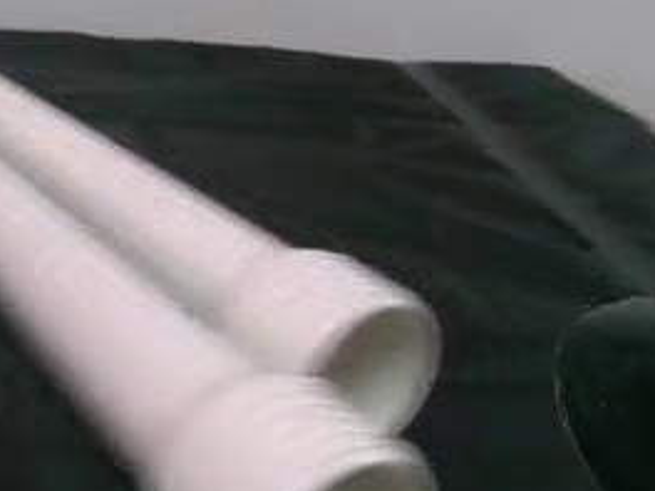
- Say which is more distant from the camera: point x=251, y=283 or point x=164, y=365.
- Point x=251, y=283
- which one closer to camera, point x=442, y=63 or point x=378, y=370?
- Point x=378, y=370
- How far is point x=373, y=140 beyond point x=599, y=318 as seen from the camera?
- 36.9 centimeters
